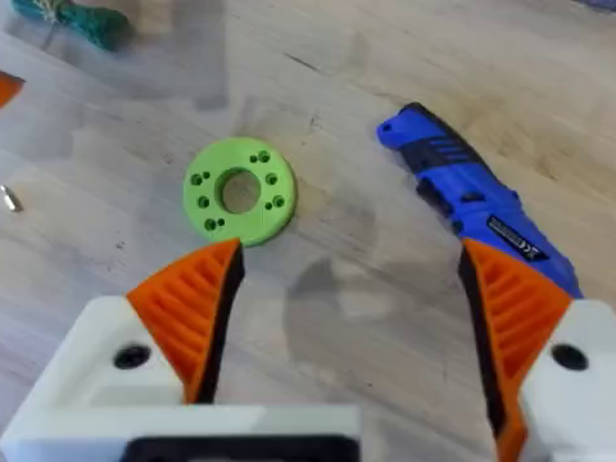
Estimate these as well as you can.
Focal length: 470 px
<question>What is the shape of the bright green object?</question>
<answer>A round ring with a central hole</answer>
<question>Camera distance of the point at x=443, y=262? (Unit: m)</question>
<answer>0.368 m.</answer>
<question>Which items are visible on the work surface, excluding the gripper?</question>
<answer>Green ring, blue utility knife, dark green bundle, small metallic item, partial orange object</answer>
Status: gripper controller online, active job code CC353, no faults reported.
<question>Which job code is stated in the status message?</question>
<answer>CC353</answer>
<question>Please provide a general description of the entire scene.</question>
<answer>A gripper with white and orange fingers is positioned above a pale wooden surface. A green ring with small holes and a blue utility knife lie on the surface, while a dark green bundle and a small metallic item are visible towards the left.</answer>
